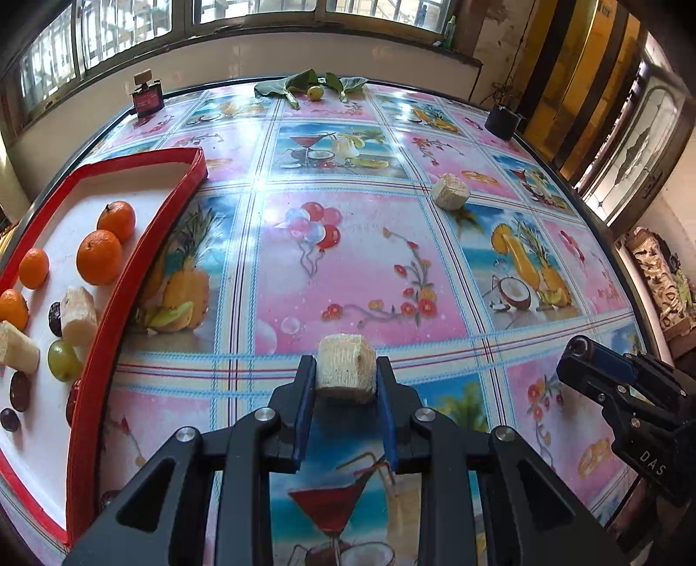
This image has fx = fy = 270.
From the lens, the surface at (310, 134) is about 243 millimeters away.
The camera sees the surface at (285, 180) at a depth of 193 millimeters.
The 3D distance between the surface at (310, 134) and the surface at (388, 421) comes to 270 millimeters.
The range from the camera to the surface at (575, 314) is 165 millimeters.
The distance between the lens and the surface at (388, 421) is 77 millimeters.
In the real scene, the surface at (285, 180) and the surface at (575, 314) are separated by 265 millimeters, point to point.
